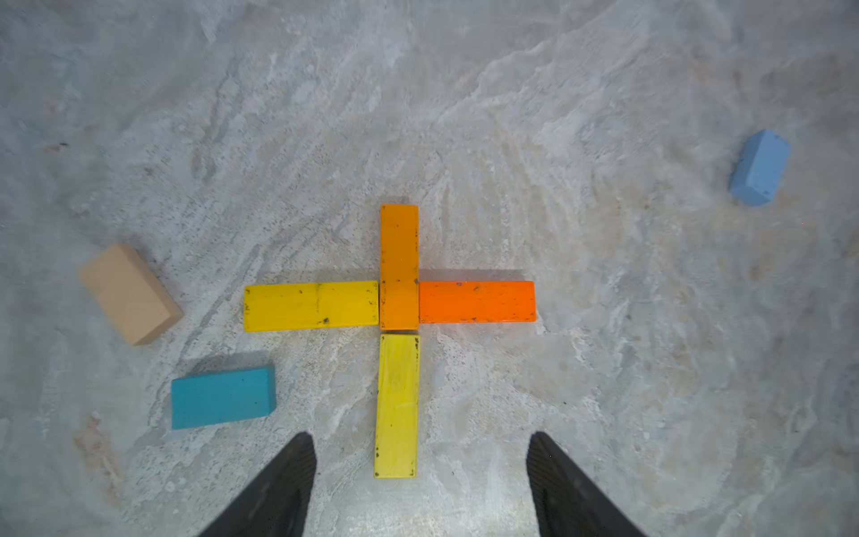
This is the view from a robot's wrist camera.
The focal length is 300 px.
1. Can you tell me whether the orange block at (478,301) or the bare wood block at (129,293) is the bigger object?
The orange block.
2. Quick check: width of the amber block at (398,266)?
2.7 cm.
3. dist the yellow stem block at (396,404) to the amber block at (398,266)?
8.9 cm.
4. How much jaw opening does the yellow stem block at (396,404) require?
2.8 cm.
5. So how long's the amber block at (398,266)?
8.5 cm.
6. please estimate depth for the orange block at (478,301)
22.1 cm.
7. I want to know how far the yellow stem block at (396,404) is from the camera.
20.6 cm.
